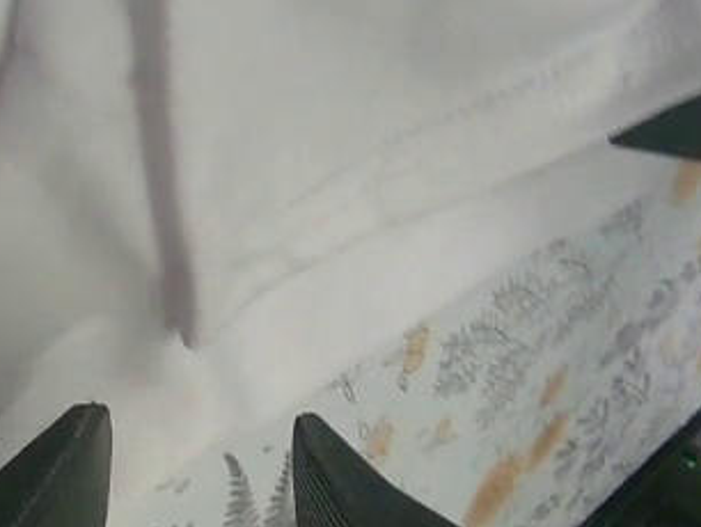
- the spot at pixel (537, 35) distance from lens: 19.3 cm
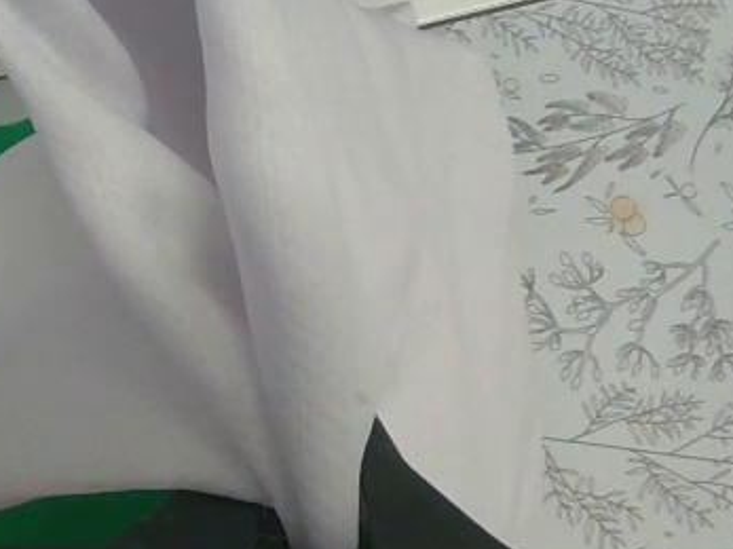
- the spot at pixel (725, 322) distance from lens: 33.8 cm
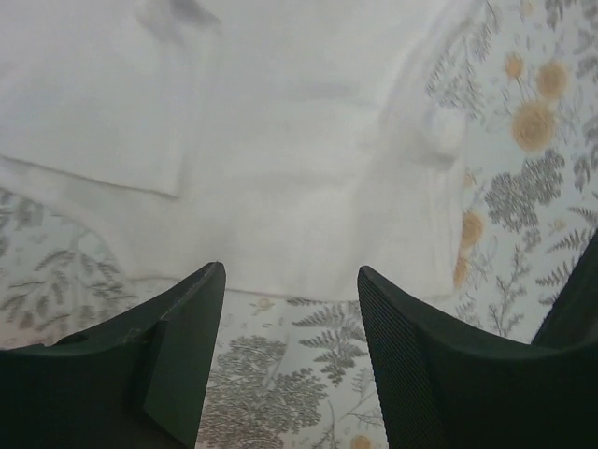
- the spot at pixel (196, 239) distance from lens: 28.6 cm
